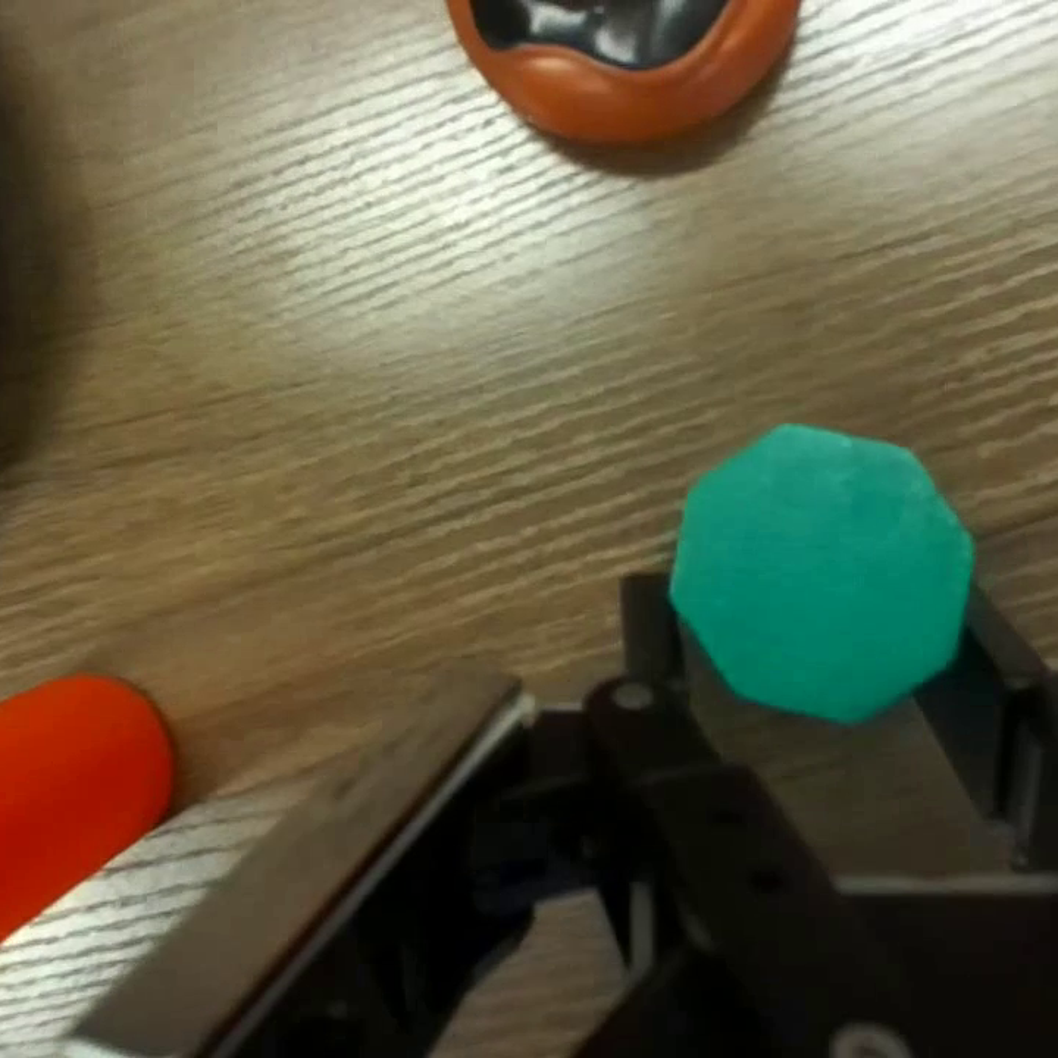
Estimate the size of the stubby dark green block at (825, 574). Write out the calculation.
True span ≈ 3.9 cm
Endpoints: (680, 544), (965, 603)
Span in pixels = √((965 - 680)² + (603 - 544)²) = 291 px
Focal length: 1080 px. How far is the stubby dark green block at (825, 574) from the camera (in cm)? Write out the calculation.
Depth = focal length × true span / span in pixels = 1080 × 3.9 / 291 = 14.5 cm
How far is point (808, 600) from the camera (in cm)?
14.8
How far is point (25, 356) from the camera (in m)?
0.21
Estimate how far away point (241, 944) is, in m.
0.09
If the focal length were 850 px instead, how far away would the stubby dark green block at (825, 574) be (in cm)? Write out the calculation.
Depth = focal length × true span / span in pixels = 850 × 3.9 / 291 = 11.4 cm
